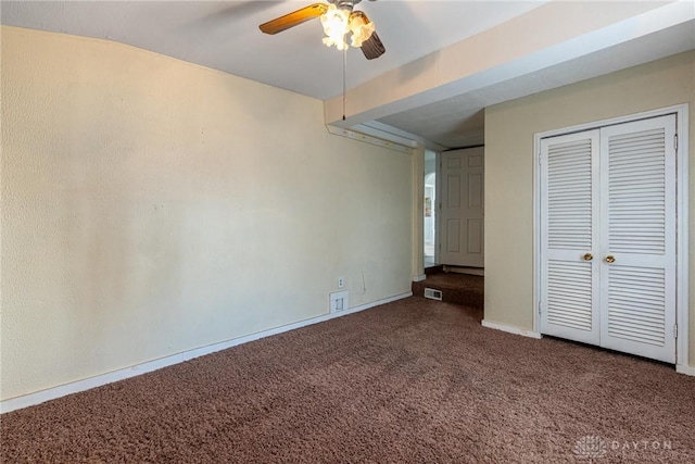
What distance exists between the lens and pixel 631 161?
7.82ft

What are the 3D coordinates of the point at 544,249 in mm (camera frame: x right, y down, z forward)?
(1816, 160, 2842)

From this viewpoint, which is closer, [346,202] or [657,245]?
[657,245]

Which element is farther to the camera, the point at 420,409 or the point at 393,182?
the point at 393,182

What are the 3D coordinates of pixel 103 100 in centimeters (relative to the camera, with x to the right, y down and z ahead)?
(-165, -89, 209)

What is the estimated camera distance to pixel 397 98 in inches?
102

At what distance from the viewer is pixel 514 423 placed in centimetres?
165

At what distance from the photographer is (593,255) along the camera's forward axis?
8.43 ft

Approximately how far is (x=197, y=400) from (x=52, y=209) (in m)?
1.49

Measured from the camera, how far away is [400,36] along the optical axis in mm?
2094

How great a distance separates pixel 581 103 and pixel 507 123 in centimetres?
59

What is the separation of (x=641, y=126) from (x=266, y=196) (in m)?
3.07

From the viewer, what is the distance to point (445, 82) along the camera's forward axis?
226 cm

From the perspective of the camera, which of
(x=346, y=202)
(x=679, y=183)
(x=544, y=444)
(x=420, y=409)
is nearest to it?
(x=544, y=444)

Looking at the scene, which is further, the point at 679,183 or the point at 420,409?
the point at 679,183

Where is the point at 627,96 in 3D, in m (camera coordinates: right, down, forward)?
(2.15, -1.05, 2.38)

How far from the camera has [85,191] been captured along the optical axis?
6.65 ft

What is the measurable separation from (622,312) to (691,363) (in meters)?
0.46

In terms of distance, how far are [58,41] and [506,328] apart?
13.6ft

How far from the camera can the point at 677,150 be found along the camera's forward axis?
219cm

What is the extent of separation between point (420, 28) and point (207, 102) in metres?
1.73

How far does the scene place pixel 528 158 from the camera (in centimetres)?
291

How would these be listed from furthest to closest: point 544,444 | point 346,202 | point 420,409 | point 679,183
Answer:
point 346,202 > point 679,183 > point 420,409 > point 544,444
